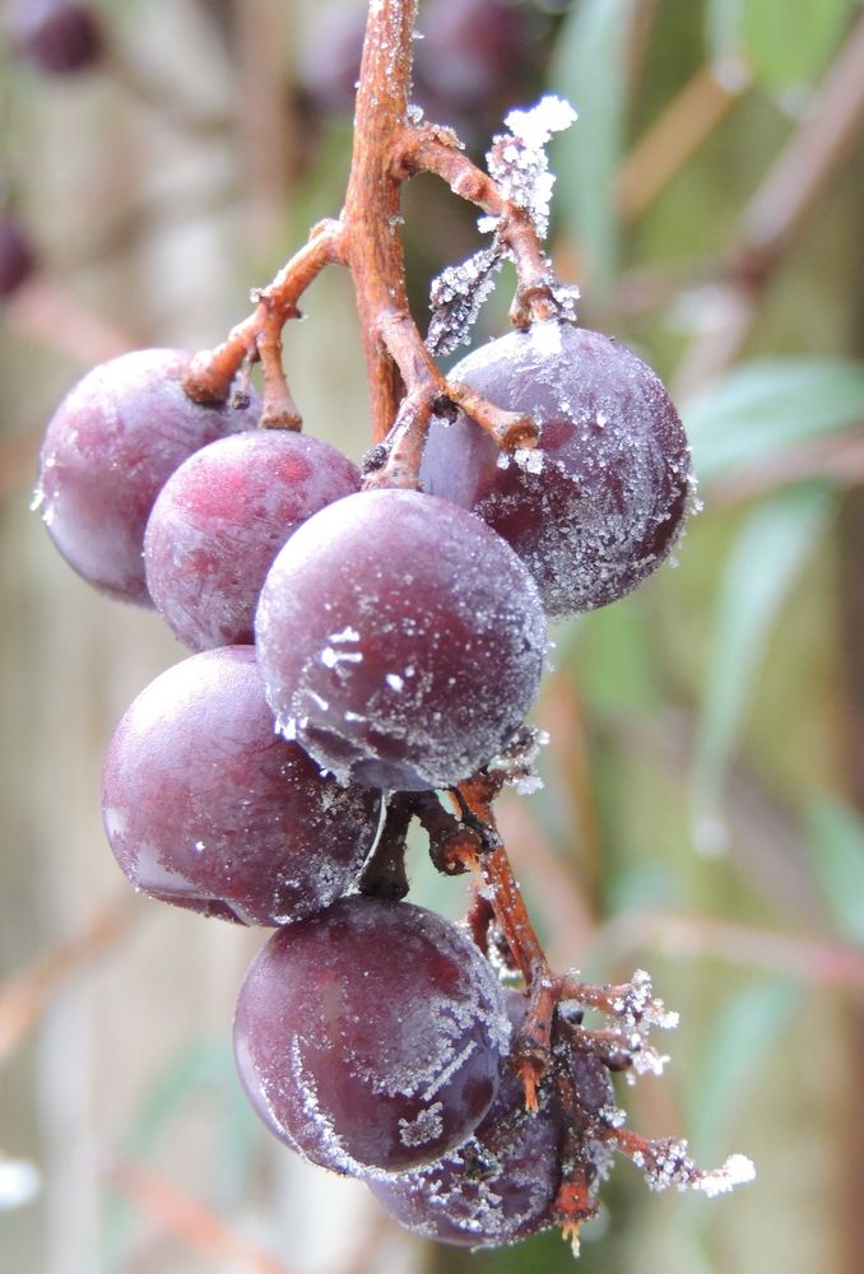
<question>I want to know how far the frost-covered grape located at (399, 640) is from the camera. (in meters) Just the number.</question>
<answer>0.101</answer>
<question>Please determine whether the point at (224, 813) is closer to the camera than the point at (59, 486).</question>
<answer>Yes.</answer>
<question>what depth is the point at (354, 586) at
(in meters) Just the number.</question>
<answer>0.101</answer>
